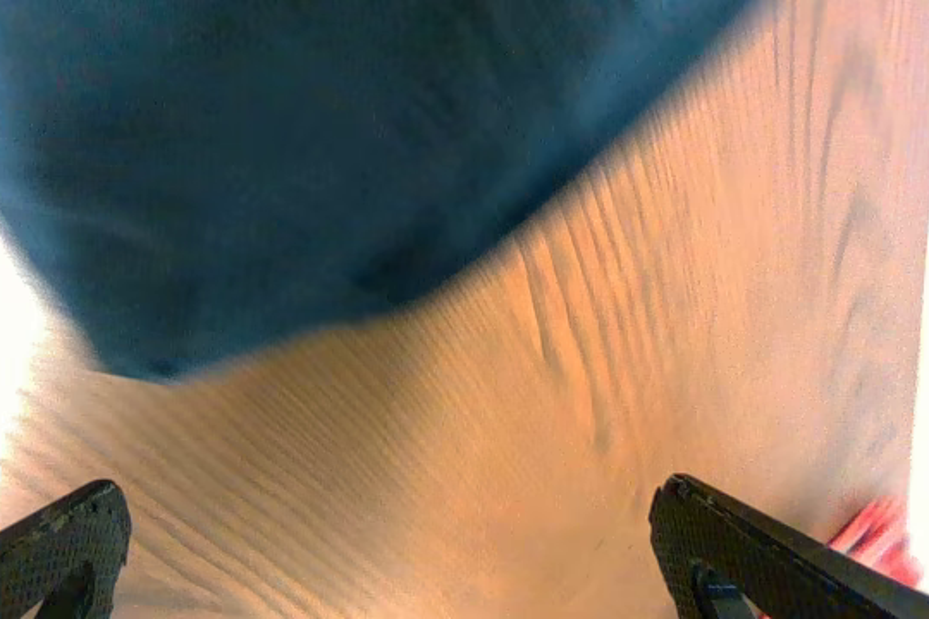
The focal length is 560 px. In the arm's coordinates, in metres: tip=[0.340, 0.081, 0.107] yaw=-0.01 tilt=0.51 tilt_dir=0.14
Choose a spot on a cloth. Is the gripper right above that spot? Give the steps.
Cloth: pixel (252, 162)
Spot straight below the gripper: (218, 294)
Error right in the image ≈ 0.016 m
Error up in the image ≈ 0.043 m
Image right, in the arm's axes = (cos(yaw), sin(yaw)) = (cos(-0.01), sin(-0.01)) = (1.000, -0.010)
Image up, in the arm's axes = (-sin(yaw), cos(yaw)) = (0.010, 1.000)
Move = error right × image right + error up × image up = 0.016 × (1.000, -0.010) + 0.043 × (0.010, 1.000) = (0.016, 0.043) m
Goal = tip + move = (0.340, 0.081) + (0.016, 0.043) = (0.356, 0.124) m
Length of the move = √(0.016² + 0.043²) = 0.046 m
Lined up (within 0.02 m)? 0.046 ≥ 0.02, so no
